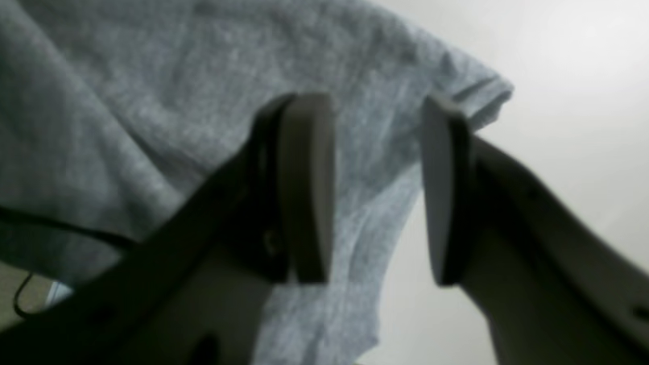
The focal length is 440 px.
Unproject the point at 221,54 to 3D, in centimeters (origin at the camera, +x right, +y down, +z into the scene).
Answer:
(-4.8, -6.1, 21.5)

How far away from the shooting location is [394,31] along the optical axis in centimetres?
21.2

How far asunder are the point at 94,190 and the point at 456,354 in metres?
0.219

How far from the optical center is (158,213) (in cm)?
20.9

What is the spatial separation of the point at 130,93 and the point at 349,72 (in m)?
0.102

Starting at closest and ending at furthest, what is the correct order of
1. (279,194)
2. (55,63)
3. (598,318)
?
(598,318) < (279,194) < (55,63)

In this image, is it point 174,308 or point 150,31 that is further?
point 150,31

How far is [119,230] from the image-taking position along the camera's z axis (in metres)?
0.216

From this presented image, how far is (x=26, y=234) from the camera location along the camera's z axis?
0.222 meters

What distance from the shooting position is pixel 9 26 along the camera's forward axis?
0.202 m

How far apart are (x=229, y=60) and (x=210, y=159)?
4.8 centimetres

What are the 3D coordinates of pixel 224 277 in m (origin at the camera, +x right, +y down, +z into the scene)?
(-0.017, 0.016, 0.079)

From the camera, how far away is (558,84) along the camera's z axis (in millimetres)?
246

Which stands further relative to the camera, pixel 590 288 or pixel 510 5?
pixel 510 5

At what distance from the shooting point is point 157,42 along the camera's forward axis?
21.4cm

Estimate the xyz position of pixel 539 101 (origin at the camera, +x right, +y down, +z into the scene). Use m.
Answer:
(0.128, -0.048, 0.247)

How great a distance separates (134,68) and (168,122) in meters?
0.030

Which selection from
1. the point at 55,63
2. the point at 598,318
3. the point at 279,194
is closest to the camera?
the point at 598,318

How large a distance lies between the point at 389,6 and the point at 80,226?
0.187 m

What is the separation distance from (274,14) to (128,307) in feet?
0.593

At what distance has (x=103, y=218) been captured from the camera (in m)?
0.215

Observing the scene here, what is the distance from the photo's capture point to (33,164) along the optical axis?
21.1cm
